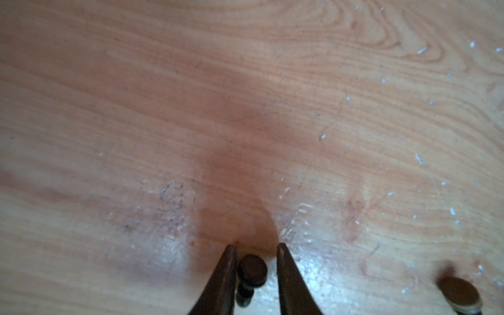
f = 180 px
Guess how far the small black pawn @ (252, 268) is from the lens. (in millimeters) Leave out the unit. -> 89
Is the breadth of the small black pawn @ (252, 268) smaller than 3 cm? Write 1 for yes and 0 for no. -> 1
